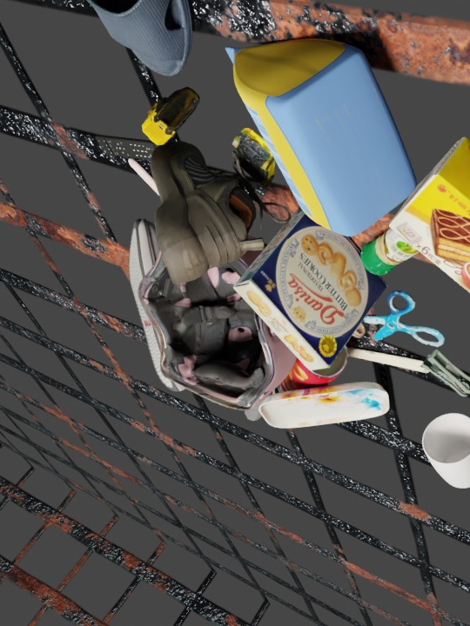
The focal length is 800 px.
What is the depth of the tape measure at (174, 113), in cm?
91.5
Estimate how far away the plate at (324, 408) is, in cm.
118.1
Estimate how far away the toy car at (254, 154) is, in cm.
90.8
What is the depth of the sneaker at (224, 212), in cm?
91.1
